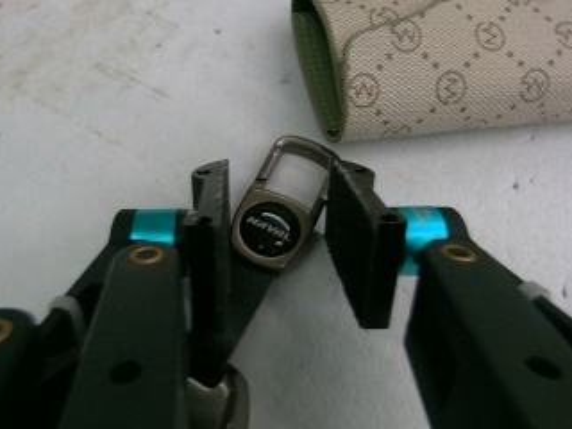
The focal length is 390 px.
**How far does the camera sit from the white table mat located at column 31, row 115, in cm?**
11.5 centimeters

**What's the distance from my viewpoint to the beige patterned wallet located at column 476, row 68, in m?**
0.107 meters

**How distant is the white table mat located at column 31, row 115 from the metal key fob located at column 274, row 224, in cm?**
8.6 centimeters

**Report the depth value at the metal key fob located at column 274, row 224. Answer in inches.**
3.8 inches

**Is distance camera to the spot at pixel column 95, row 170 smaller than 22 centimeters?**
Yes

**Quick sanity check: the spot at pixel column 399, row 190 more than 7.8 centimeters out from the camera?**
Yes

